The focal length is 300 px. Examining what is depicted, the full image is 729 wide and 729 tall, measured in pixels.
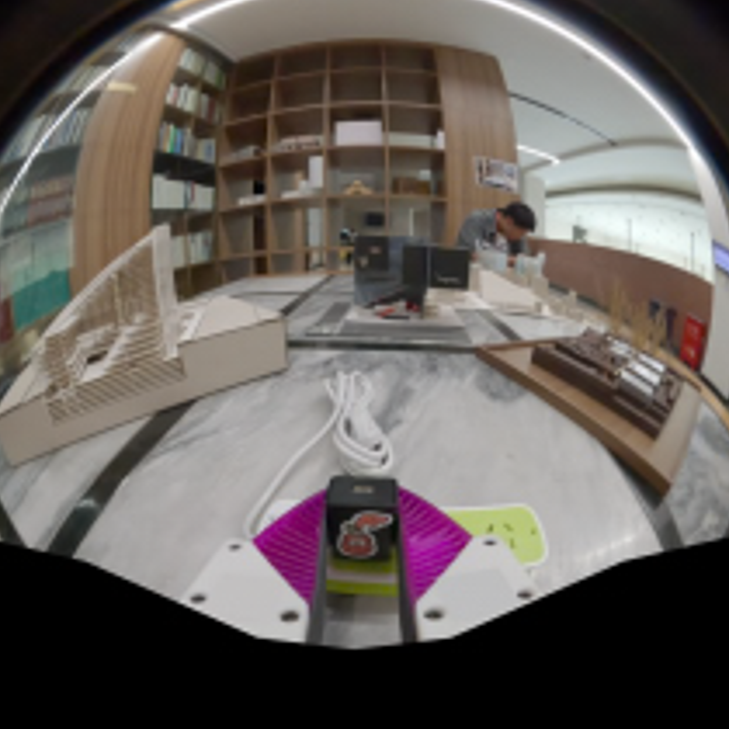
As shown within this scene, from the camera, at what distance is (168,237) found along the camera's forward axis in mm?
374

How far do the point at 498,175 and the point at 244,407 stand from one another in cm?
290.2

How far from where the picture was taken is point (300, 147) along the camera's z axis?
231.7 centimetres

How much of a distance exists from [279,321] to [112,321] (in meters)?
0.285

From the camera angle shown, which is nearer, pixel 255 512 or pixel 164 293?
pixel 255 512

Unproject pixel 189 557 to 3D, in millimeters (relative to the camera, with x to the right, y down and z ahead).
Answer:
(-132, 145, 165)

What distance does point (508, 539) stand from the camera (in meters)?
0.162

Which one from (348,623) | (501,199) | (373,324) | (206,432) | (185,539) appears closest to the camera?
(348,623)

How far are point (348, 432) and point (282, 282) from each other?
129.6 cm

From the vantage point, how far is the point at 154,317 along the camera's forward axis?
0.314 m

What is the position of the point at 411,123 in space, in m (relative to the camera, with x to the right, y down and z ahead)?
(0.521, -2.566, 2.410)

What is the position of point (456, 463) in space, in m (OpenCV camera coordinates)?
(0.092, 0.097, 0.282)

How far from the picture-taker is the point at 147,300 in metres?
0.304

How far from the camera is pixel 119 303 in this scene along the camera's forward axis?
34.0 centimetres

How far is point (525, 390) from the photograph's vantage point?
0.418 metres

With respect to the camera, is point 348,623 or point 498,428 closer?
point 348,623

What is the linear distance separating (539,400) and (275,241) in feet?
9.713

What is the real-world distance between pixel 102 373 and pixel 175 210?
2.296 metres

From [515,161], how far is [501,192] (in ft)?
1.394

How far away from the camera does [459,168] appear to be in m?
2.194

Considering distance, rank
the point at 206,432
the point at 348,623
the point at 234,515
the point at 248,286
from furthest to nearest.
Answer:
the point at 248,286 → the point at 206,432 → the point at 234,515 → the point at 348,623

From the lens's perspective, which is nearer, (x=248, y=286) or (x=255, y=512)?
(x=255, y=512)

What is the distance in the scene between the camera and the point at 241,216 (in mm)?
2933
